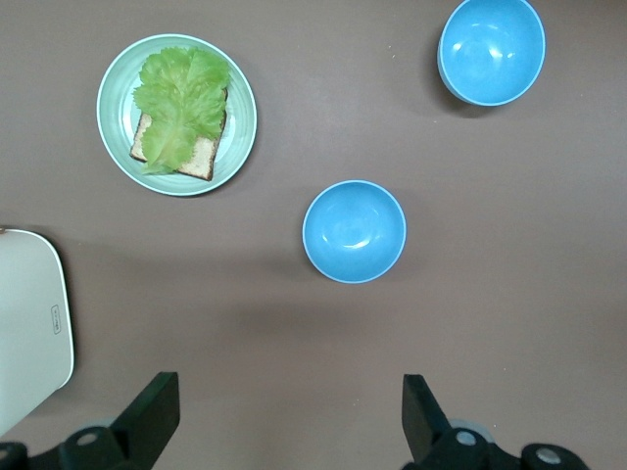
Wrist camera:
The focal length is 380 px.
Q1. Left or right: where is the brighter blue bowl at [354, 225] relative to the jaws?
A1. Right.

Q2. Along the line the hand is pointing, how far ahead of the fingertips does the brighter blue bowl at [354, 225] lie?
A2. About 37.1 centimeters.

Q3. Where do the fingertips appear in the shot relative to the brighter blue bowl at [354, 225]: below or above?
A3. Below.

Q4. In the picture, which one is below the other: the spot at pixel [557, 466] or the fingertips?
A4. The spot at pixel [557, 466].

